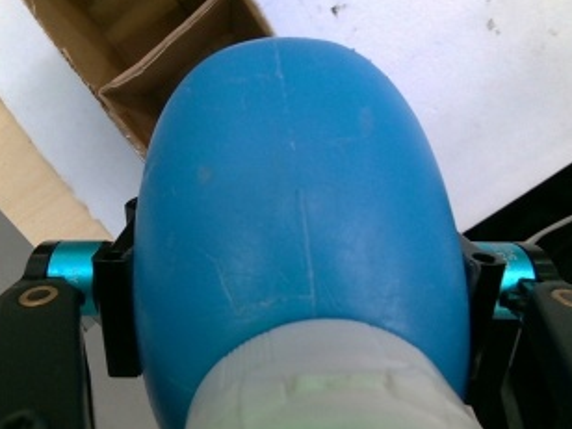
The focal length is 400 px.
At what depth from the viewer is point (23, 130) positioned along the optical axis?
36.5 centimetres

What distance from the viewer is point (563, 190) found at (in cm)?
54.3

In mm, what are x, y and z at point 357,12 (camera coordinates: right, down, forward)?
(64, -184, 373)

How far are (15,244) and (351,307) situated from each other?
46.83 inches

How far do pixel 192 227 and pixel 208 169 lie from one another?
0.011m

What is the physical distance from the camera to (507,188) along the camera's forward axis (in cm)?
43.0

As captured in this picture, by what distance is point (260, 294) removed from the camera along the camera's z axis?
0.213ft

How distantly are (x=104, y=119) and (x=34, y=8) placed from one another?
0.180 m

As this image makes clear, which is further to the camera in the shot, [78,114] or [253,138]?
[78,114]

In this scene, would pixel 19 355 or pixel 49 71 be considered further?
pixel 49 71

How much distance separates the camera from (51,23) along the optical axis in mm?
205

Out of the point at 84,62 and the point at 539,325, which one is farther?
the point at 84,62

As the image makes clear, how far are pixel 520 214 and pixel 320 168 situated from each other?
0.569 metres

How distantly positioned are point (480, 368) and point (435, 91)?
0.359 meters

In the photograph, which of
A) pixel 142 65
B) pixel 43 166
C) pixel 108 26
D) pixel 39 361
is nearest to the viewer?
pixel 39 361

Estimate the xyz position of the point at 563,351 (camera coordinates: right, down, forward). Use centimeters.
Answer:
(4.2, 2.1, 6.6)

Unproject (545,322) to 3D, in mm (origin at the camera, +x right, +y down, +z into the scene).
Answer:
(43, 18, 72)

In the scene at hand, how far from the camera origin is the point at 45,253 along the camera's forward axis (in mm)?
82

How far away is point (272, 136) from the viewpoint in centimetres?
7.4

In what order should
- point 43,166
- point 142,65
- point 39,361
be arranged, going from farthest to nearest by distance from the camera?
point 43,166 > point 142,65 > point 39,361

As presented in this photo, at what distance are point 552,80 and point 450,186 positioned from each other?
0.133 meters

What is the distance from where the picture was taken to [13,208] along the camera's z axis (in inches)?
15.13

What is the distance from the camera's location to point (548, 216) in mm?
550
